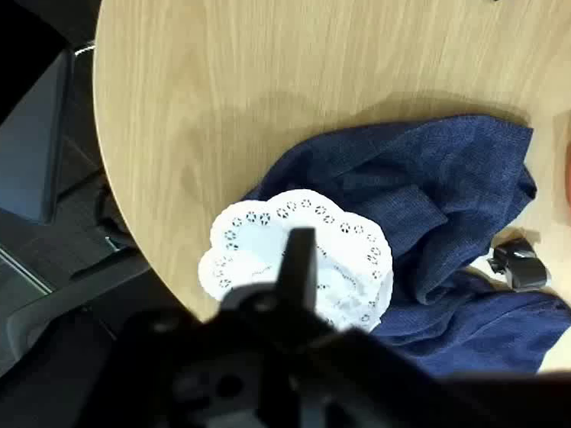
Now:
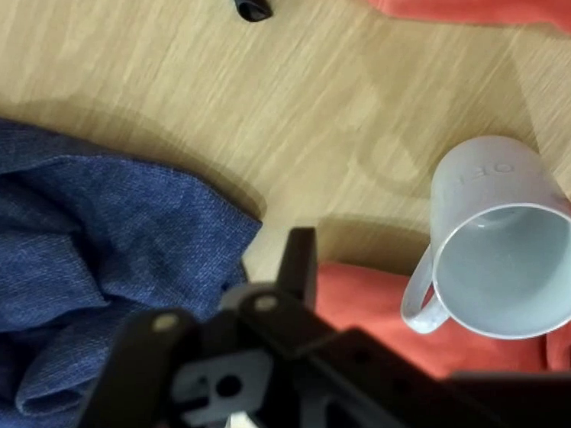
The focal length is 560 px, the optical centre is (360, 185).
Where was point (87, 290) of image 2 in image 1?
[435, 214]
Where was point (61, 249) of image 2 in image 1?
[414, 193]
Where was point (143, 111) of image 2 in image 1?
[436, 87]
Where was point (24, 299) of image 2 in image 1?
[401, 233]
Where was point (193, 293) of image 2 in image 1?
[502, 190]
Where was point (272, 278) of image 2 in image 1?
[544, 164]
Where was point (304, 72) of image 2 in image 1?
[537, 18]
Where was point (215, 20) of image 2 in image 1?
[472, 9]
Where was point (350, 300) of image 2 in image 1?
out of view
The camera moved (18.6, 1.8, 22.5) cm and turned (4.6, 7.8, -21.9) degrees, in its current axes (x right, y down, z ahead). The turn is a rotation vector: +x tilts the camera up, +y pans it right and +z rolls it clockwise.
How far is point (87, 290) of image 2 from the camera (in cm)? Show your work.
Match in image 1: (435, 214)
Lens distortion: small
With the camera's turn undone = (435, 214) rotated by (-4.6, -7.8, 21.9) degrees = (336, 270)
Shift in x = 336 - 87 = 249 px
Pixels from centre = 336 - 360 = -24 px
Depth = (focal length · move right - pixels from centre · move ahead) / shift = (560 · 18.6 - (-24) · 22.5) / 249 = (10416 - (-540)) / 249 = 10956 / 249 = 44.0 cm
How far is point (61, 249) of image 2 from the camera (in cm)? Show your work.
Match in image 1: (414, 193)
Lens distortion: small
With the camera's turn undone = (414, 193) rotated by (-4.6, -7.8, 21.9) degrees = (324, 242)
Shift in x = 324 - 61 = 263 px
Pixels from centre = 324 - 360 = -36 px
Depth = (focal length · move right - pixels from centre · move ahead) / shift = (560 · 18.6 - (-36) · 22.5) / 263 = (10416 - (-810)) / 263 = 11226 / 263 = 42.7 cm
